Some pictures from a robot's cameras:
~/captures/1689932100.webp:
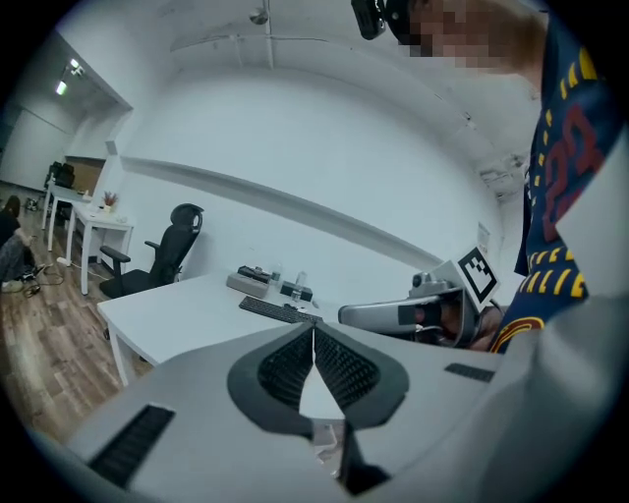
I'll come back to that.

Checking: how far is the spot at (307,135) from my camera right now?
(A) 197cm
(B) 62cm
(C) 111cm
C

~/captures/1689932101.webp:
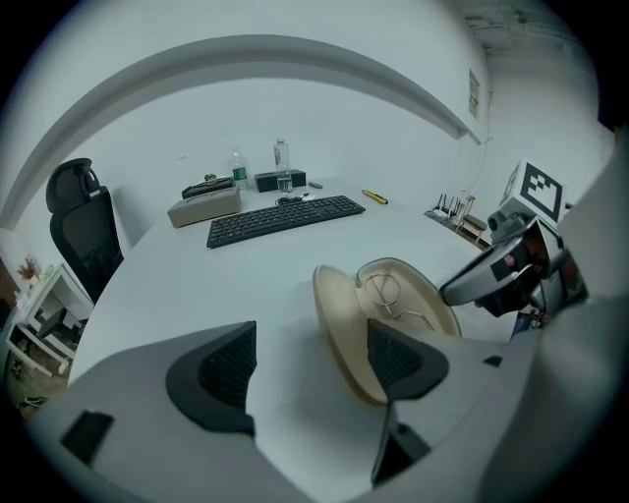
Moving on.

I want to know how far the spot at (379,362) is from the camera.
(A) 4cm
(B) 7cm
B

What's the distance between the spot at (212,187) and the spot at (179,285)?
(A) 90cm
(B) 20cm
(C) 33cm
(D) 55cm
D

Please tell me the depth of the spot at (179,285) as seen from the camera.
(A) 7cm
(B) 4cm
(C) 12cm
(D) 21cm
D

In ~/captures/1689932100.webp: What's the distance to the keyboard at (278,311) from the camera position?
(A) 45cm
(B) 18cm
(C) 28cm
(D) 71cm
D

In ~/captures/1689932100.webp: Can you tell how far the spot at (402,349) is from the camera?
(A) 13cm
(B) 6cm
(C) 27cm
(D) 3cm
B

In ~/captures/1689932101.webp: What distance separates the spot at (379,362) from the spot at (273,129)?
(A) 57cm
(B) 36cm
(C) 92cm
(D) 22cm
C

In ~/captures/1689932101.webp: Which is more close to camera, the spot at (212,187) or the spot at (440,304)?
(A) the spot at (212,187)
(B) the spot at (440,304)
B

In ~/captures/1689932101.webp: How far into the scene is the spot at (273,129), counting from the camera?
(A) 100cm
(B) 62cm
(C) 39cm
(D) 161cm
B

